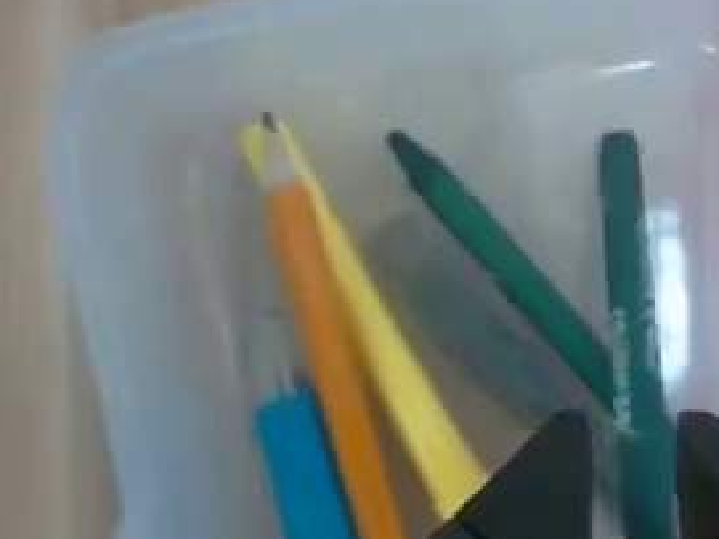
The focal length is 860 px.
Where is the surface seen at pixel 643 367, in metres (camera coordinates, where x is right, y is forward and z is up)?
(0.053, 0.156, -0.019)

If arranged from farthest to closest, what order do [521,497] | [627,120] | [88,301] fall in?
[627,120], [88,301], [521,497]

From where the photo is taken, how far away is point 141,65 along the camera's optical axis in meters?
0.154

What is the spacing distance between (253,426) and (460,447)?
3.8 cm

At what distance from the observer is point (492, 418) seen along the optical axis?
0.522 feet

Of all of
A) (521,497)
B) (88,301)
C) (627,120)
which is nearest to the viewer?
(521,497)

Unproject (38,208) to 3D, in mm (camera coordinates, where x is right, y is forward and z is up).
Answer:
(-58, 177, 11)

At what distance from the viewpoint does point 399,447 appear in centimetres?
15.6

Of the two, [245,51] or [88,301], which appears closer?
[88,301]

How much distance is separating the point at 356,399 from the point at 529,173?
0.055 m

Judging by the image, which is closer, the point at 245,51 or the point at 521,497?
the point at 521,497

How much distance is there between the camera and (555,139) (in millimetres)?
167

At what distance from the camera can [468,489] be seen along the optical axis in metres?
0.151

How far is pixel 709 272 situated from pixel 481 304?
46 mm

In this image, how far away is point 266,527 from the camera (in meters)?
0.164

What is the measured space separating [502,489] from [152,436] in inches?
3.27

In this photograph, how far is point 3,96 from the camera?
18.0 centimetres

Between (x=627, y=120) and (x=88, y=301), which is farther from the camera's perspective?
(x=627, y=120)

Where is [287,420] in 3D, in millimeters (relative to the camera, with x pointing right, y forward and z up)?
(-12, 156, -26)

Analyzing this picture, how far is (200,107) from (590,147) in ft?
0.248

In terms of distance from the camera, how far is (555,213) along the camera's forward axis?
0.543 feet

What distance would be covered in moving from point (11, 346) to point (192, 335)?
0.032 metres

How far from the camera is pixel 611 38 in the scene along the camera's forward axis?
0.555 feet
